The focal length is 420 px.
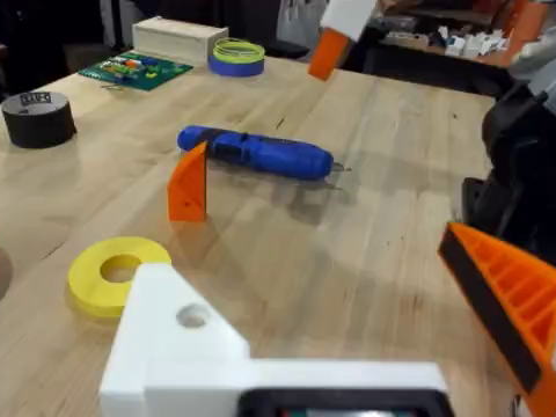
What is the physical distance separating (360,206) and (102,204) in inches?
11.82

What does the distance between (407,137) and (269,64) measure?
389mm

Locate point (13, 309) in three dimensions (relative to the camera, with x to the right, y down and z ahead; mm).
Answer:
(-217, 83, 331)

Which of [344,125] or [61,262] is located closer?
[61,262]

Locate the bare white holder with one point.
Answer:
(169, 336)

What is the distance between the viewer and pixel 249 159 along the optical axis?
0.535 meters

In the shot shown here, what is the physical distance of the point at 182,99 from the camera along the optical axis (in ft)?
2.393

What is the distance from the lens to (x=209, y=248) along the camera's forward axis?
42.1 centimetres

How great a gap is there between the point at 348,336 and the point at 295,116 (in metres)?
0.450

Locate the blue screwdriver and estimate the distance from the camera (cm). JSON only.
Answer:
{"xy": [256, 151], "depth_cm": 53.0}

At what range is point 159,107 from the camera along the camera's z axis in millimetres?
693

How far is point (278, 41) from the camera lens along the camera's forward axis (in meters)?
1.363

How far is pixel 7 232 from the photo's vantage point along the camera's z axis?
40.5cm

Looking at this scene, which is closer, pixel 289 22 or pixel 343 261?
pixel 343 261

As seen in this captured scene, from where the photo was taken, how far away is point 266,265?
1.348ft

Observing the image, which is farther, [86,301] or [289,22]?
[289,22]

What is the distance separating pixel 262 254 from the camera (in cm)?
42.3

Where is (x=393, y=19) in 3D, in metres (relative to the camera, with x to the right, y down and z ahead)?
(0.492, -0.814, 1.864)

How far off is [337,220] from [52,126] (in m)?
0.391

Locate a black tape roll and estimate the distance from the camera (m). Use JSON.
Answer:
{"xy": [38, 118], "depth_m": 0.528}
